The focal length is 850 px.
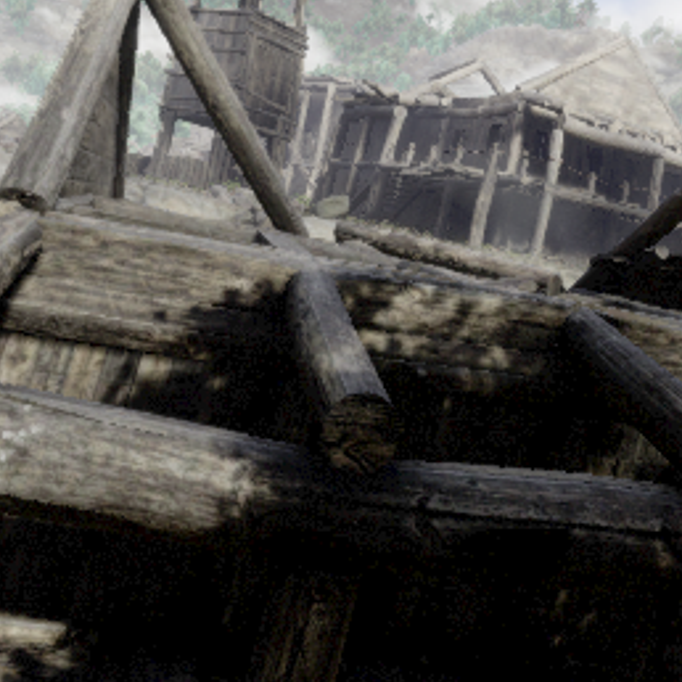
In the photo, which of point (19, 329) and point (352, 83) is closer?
point (19, 329)

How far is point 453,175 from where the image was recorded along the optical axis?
27376 millimetres

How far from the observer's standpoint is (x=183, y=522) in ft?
13.8

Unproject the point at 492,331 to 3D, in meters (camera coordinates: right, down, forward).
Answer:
(1.23, -0.10, 6.77)

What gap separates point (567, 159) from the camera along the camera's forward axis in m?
29.7

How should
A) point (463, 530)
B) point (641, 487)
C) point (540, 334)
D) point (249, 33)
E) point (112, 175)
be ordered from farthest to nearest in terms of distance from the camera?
point (249, 33) → point (112, 175) → point (540, 334) → point (641, 487) → point (463, 530)

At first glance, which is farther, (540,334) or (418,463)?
(540,334)

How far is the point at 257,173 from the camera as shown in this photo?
12.2m

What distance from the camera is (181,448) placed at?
4263 millimetres

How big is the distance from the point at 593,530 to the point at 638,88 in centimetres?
2997

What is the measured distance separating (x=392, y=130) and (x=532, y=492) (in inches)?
1119

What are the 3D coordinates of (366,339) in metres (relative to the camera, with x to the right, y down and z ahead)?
(0.20, -0.03, 6.55)

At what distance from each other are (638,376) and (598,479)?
117 cm

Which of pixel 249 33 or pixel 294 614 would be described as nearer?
pixel 294 614

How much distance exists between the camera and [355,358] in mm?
4783

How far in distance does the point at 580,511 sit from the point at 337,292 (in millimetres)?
2343

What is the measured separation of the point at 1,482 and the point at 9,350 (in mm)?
2354

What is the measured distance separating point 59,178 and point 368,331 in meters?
2.79

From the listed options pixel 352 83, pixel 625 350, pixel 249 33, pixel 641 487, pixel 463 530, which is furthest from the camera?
pixel 352 83

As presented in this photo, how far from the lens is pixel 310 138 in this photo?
2151 inches

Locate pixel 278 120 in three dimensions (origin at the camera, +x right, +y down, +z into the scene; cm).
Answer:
(-238, -867, 3234)

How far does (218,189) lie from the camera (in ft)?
86.0

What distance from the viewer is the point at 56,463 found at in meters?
4.08
